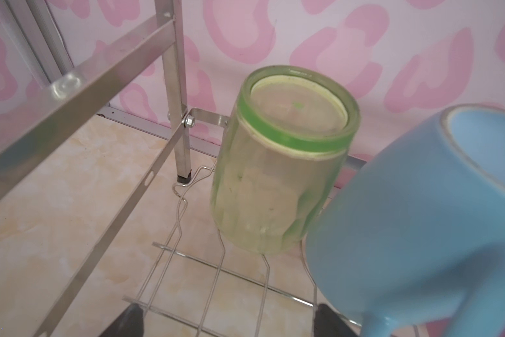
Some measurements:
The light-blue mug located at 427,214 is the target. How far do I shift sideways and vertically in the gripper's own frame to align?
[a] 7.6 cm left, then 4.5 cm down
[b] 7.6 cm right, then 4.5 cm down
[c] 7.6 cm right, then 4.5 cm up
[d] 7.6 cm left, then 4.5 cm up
c

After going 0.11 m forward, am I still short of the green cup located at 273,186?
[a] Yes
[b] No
b

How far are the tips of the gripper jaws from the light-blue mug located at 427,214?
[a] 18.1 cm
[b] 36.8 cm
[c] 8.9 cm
c

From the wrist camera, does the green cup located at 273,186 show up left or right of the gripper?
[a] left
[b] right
b

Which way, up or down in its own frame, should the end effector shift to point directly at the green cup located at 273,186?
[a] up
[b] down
a

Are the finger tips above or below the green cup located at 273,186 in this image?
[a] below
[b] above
a

